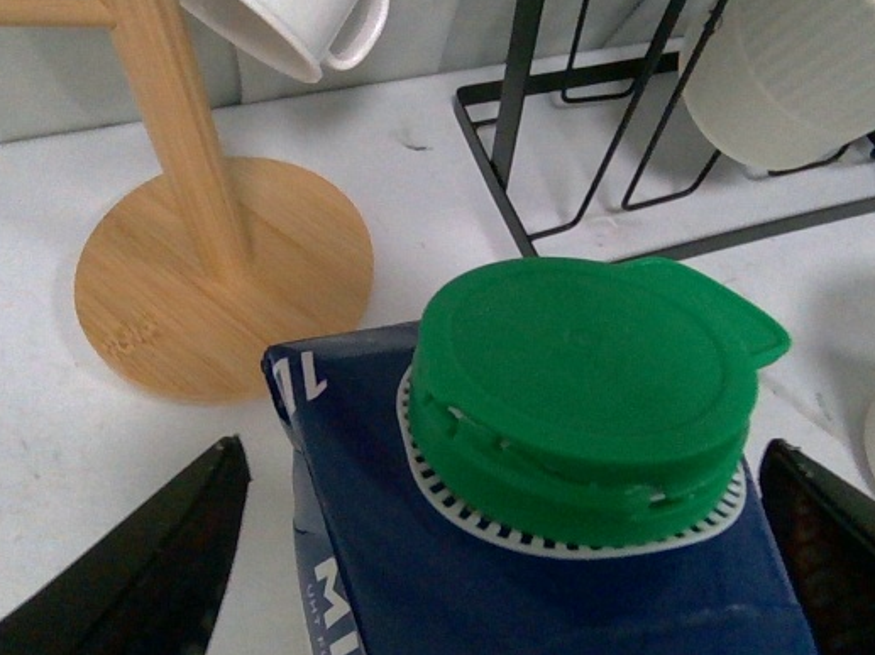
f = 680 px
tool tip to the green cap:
44 mm
